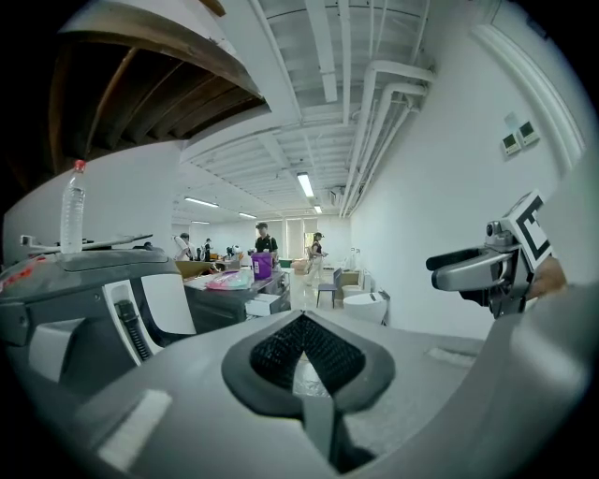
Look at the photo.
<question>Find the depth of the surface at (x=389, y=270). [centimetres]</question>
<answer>About 184.2 centimetres.</answer>
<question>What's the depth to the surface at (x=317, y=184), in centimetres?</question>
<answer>About 342.3 centimetres.</answer>
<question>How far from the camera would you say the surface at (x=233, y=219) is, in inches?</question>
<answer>About 193.6 inches.</answer>
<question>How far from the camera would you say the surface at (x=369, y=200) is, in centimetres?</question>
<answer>About 286.3 centimetres.</answer>
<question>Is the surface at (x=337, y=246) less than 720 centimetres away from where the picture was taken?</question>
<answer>Yes.</answer>
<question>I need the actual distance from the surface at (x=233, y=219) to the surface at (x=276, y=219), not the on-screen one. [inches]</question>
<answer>About 63.5 inches.</answer>
